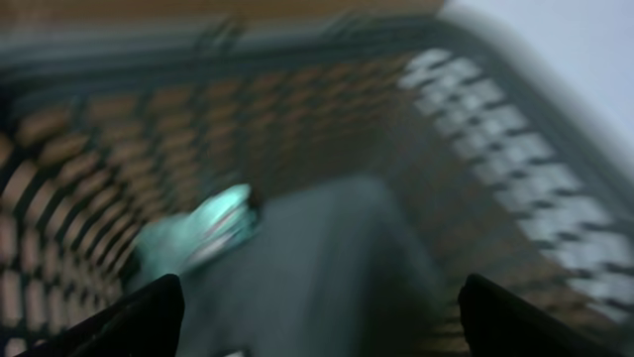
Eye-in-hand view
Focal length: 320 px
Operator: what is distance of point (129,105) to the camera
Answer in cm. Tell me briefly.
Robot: Judging by eye, point (129,105) is 22.9 centimetres from the camera.
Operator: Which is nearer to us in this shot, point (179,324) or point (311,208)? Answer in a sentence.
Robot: Of the two, point (179,324) and point (311,208), the one nearest the camera is point (179,324).
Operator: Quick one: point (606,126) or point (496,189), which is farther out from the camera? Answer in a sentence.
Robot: Looking at point (496,189) and point (606,126), the one further back is point (606,126).
